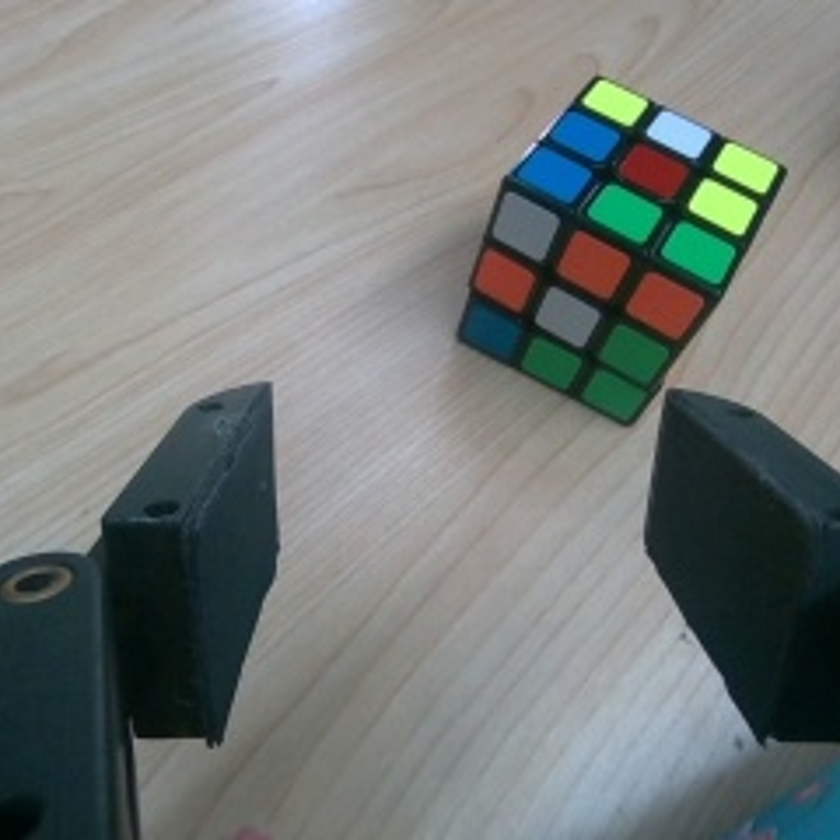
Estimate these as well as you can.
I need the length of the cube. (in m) 0.08 meters
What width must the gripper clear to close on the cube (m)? 0.05 meters
